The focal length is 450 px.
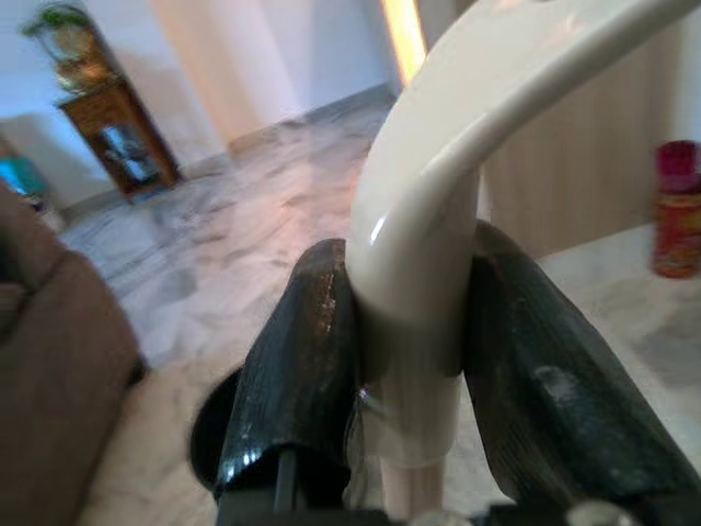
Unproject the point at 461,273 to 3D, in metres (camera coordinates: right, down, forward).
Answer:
(0.016, 0.003, 0.068)

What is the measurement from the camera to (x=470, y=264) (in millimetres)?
70

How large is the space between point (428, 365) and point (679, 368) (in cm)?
101.1

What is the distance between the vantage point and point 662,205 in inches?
35.96

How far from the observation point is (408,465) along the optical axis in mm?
104

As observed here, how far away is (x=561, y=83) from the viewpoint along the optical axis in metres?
0.085

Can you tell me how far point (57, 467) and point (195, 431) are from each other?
37.3cm

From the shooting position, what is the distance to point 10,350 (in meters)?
0.871

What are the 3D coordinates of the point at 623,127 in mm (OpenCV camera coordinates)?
(592, -278, 972)

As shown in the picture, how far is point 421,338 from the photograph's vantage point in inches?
2.88

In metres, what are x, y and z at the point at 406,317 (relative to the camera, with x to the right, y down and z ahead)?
(0.008, 0.010, 0.071)

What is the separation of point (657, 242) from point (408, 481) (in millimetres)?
1083

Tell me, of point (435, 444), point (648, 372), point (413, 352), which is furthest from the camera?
point (648, 372)

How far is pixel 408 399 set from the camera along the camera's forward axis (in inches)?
3.31

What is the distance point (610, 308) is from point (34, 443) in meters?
1.237

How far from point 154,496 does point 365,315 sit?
1.107 meters

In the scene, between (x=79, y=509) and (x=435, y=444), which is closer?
(x=435, y=444)

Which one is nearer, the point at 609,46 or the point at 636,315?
the point at 609,46

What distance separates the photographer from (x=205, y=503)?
90.0 cm

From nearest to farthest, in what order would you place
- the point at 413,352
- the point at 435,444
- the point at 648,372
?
the point at 413,352, the point at 435,444, the point at 648,372

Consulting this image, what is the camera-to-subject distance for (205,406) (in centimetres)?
80.3

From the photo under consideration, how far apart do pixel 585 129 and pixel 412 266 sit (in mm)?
1062
